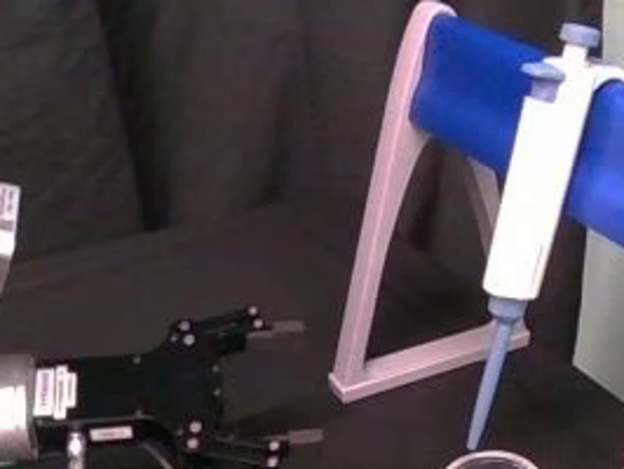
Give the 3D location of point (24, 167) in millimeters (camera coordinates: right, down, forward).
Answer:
(-255, -58, 875)

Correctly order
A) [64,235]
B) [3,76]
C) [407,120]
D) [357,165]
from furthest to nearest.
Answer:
[357,165] > [64,235] > [3,76] > [407,120]

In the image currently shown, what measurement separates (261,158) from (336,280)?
7.49 inches

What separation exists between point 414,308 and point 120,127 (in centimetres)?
32.5

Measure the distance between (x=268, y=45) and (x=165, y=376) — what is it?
0.479 m

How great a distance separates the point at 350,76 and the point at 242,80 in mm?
108

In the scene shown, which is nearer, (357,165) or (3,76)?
(3,76)

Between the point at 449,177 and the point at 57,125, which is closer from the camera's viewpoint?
the point at 57,125

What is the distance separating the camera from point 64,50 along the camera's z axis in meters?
0.841

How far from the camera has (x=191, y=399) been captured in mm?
504

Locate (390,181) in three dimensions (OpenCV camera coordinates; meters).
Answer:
(0.053, -0.034, 0.618)

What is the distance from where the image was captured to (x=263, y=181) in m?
0.983

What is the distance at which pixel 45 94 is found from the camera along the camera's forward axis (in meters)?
0.853

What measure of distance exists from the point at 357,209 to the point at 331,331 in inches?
9.17

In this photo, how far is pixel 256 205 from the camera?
98.7 cm

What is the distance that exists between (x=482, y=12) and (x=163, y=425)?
586 mm

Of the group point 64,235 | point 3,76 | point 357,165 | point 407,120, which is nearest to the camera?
point 407,120

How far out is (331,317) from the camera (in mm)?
780

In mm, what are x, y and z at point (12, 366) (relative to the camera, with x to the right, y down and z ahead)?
(-154, 70, 495)

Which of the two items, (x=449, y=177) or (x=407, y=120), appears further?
(x=449, y=177)

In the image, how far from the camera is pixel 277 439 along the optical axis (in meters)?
0.496

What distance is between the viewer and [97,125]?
0.880m

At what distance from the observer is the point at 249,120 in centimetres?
94.5
